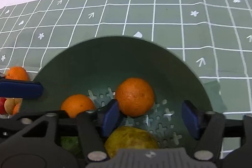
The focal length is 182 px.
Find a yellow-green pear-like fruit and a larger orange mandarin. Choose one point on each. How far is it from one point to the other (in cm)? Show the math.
Yellow-green pear-like fruit: at (132, 140), depth ≈ 15.7 cm
Larger orange mandarin: at (134, 96), depth ≈ 19.5 cm
Difference in the image plane ≈ 3.6 cm
Depth difference = 19.5 - 15.7 = 3.8 cm
Total distance = √(difference in the image plane² + depth difference²) = √(3.6² + 3.8²) = 5.2 cm
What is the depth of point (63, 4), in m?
0.35
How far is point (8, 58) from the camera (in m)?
0.28
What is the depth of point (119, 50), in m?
0.20
